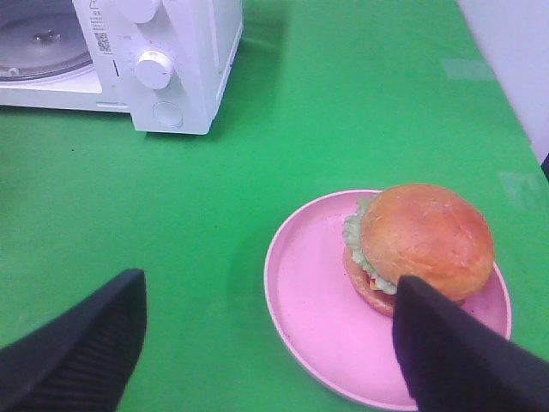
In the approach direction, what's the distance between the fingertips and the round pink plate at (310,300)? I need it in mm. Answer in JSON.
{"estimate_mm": 220}
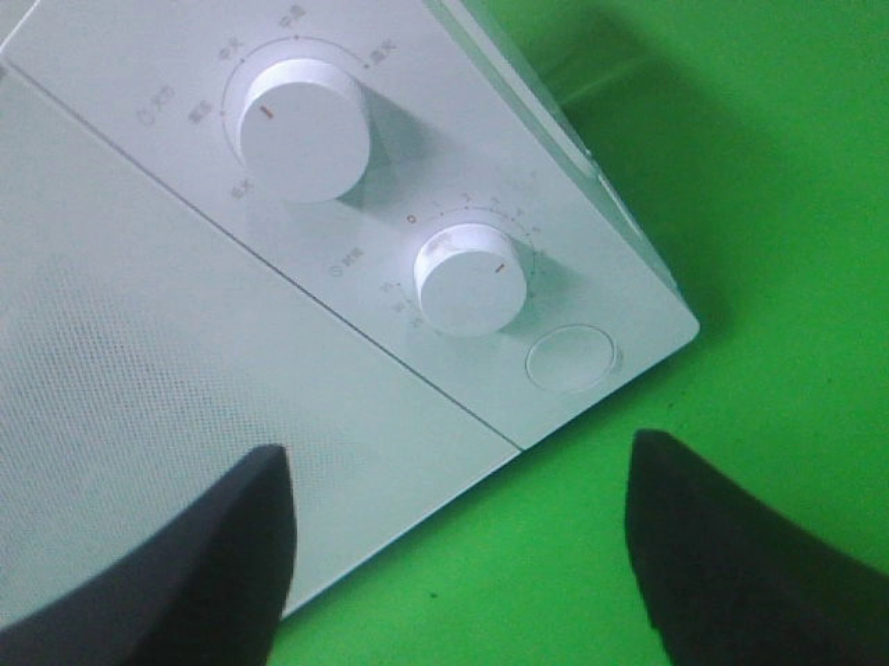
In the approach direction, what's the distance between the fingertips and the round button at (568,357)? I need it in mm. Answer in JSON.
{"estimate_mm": 145}
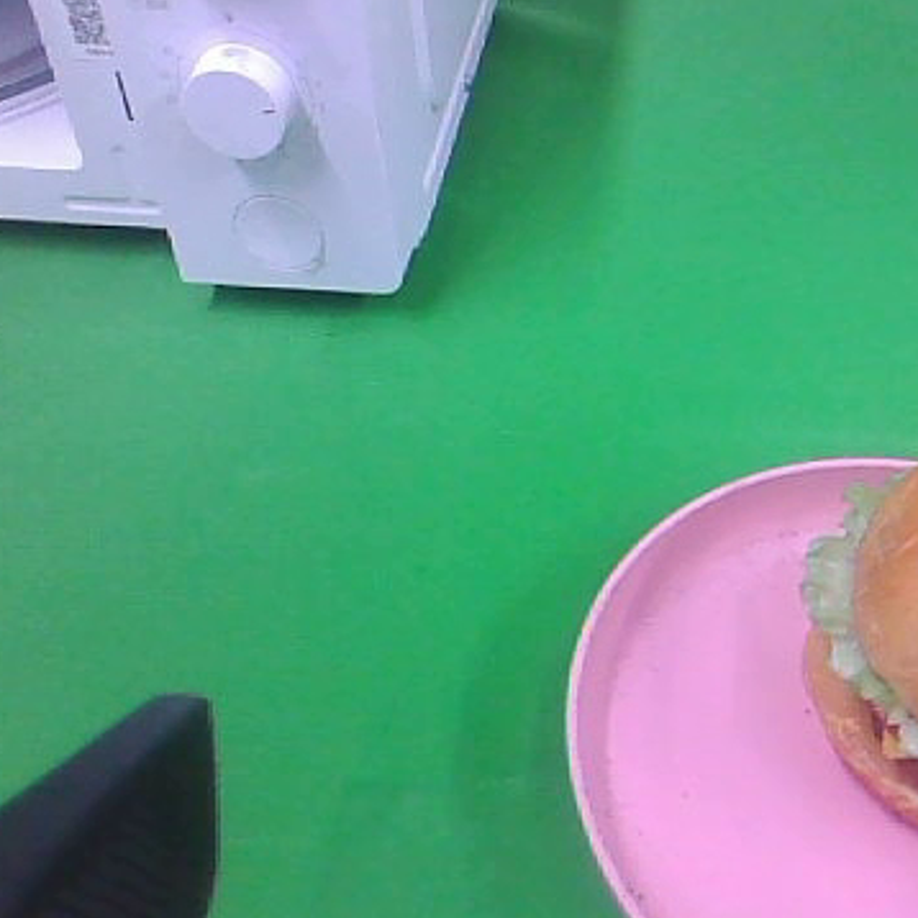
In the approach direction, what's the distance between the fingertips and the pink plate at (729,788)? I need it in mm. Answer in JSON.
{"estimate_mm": 220}
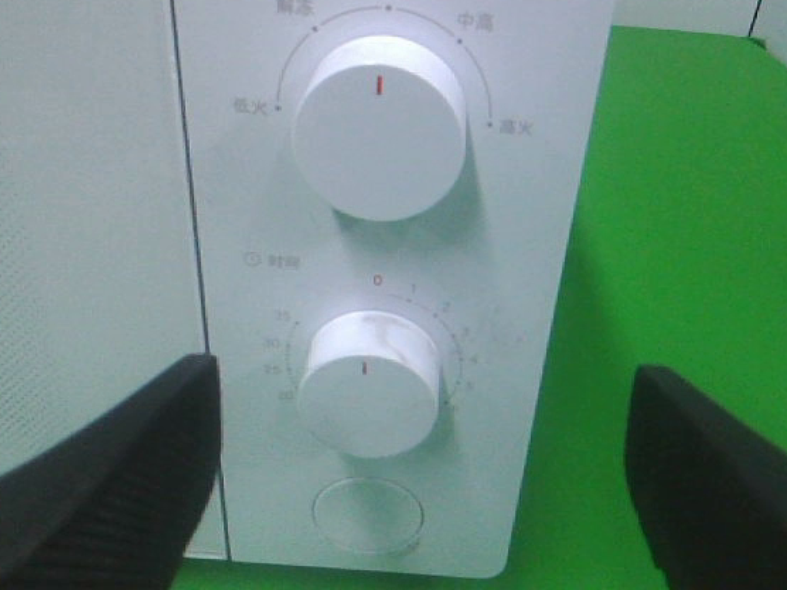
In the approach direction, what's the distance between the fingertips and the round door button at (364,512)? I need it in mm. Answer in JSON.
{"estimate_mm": 75}
